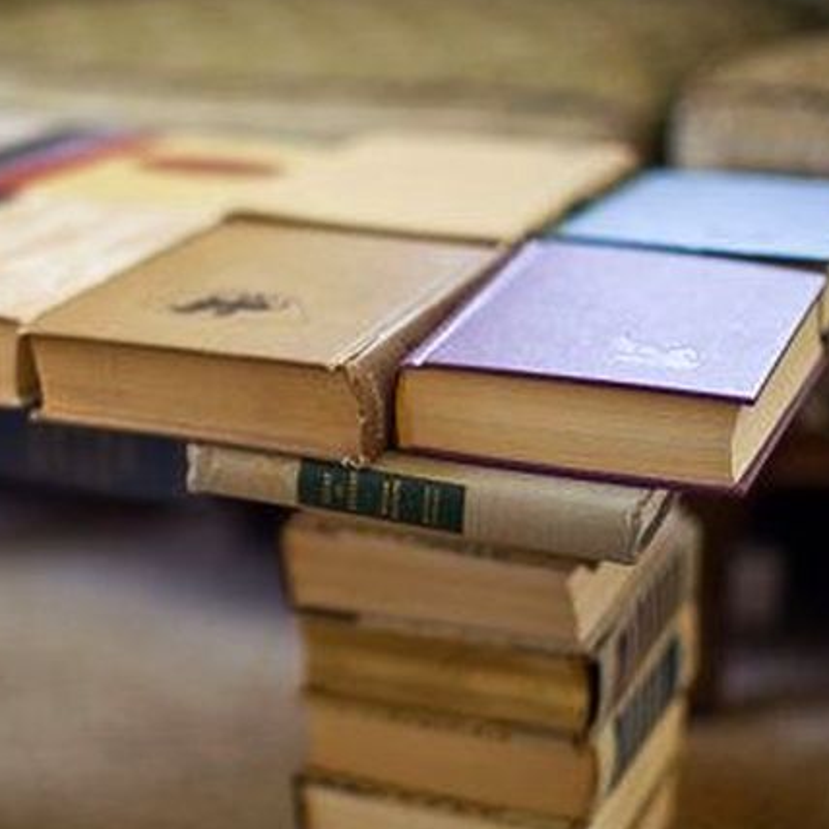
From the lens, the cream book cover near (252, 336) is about 138 cm away.
